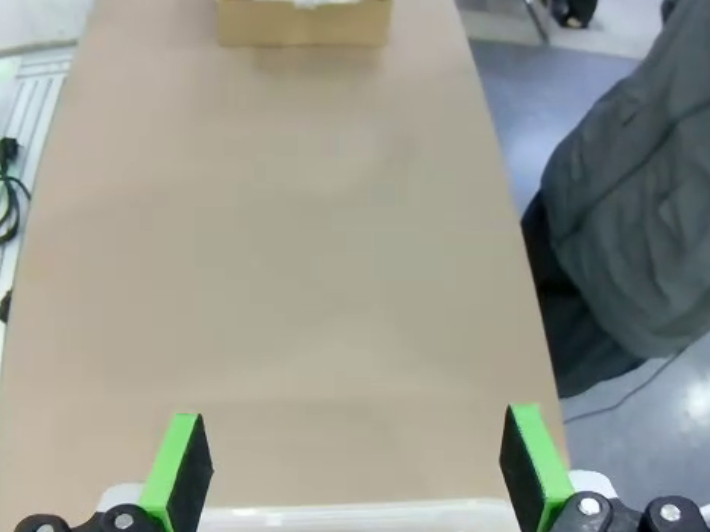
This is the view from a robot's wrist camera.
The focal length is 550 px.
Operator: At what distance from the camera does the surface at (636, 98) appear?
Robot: 59.3 centimeters.
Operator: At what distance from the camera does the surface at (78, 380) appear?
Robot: 51.6 centimeters.
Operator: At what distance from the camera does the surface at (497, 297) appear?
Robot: 60.4 centimeters.
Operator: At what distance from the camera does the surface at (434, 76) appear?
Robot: 75.3 centimeters.
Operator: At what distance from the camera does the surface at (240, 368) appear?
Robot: 54.2 centimeters.
